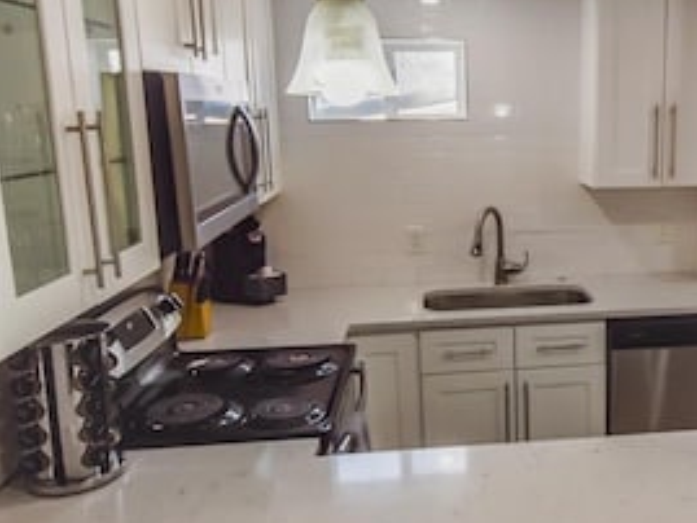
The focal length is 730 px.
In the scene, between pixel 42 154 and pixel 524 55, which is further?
pixel 524 55

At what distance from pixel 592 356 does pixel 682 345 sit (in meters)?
0.38

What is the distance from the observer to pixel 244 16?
2.77m

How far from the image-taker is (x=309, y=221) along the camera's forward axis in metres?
3.44

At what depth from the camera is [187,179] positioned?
1.80 m

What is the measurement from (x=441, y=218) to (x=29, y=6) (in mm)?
2242

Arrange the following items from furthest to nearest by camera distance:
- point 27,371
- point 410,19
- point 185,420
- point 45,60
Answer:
point 410,19 → point 185,420 → point 27,371 → point 45,60

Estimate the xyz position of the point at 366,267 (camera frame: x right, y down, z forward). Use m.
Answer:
(0.12, 0.03, 3.45)

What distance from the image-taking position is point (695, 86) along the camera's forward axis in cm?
285

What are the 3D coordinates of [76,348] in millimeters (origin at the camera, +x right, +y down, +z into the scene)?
(-500, 166, 1619)

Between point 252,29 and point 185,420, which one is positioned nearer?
point 185,420

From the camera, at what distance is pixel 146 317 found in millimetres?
2049

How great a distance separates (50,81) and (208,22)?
0.99 metres

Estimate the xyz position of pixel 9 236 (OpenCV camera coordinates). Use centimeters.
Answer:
(-49, -4, 128)

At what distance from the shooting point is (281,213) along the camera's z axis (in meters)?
3.45

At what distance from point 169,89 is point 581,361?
1854 millimetres

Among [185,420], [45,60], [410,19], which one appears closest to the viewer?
[45,60]

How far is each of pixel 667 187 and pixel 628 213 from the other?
0.78 ft

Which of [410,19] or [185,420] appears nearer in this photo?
[185,420]

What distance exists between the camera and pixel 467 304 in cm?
329

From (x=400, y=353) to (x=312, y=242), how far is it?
81 cm

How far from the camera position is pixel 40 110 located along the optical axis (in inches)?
54.7

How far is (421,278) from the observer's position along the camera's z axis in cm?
341
